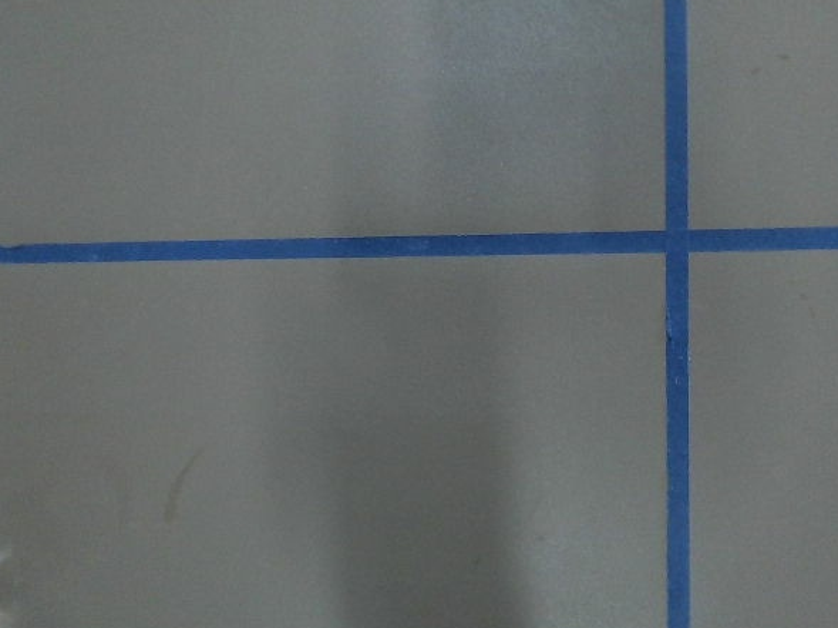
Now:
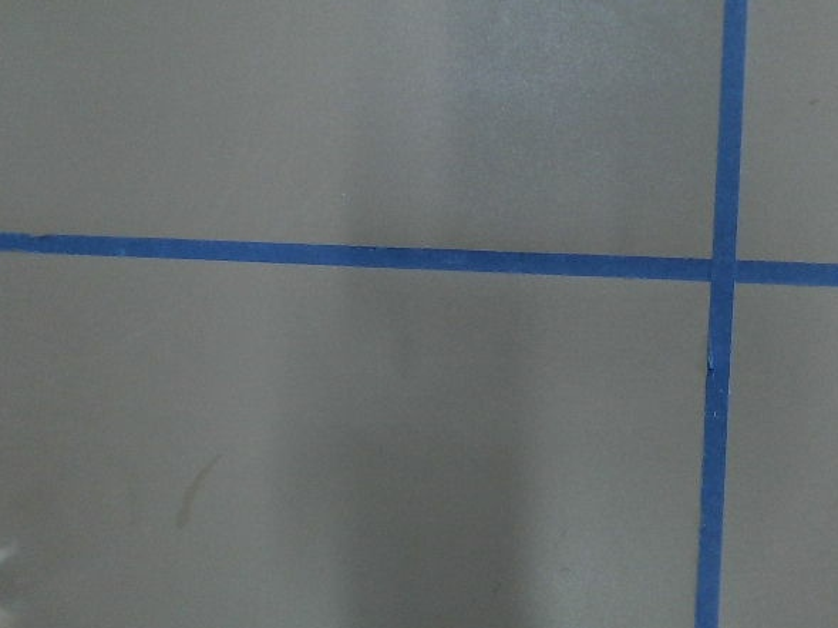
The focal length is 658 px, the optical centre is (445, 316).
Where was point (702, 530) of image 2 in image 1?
[669, 492]
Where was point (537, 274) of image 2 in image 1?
[497, 255]
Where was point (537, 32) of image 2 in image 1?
[484, 18]
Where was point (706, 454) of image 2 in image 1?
[670, 420]
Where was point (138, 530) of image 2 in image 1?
[128, 526]
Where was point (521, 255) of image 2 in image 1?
[481, 237]
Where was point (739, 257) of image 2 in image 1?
[691, 227]
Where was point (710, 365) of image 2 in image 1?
[669, 333]
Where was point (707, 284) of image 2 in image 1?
[662, 255]
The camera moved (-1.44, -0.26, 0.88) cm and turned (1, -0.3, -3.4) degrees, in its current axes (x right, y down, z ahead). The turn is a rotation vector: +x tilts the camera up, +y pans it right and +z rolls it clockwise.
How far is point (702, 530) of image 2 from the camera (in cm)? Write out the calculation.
Match in image 1: (669, 492)
Lens distortion: small
With the camera's turn undone = (669, 492) rotated by (-1, 0.3, 3.4) degrees = (663, 518)
Disparity in x = 663 - 702 = -39 px
Pixels from centre = 663 - 445 = 218 px
Depth = (focal length * move right - pixels from centre * move ahead) / disparity = (658 * (-1.44) - 218 * 0.88) / (-39) = (-947.52 - 191.84) / (-39) = -1139.36 / (-39) = 29.2 cm
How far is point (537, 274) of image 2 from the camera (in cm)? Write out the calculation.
Match in image 1: (497, 255)
Lens distortion: small
With the camera's turn undone = (497, 255) rotated by (-1, 0.3, 3.4) degrees = (504, 270)
Disparity in x = 504 - 537 = -33 px
Pixels from centre = 504 - 445 = 59 px
Depth = (focal length * move right - pixels from centre * move ahead) / disparity = (658 * (-1.44) - 59 * 0.88) / (-33) = (-947.52 - 51.92) / (-33) = -999.44 / (-33) = 30.3 cm
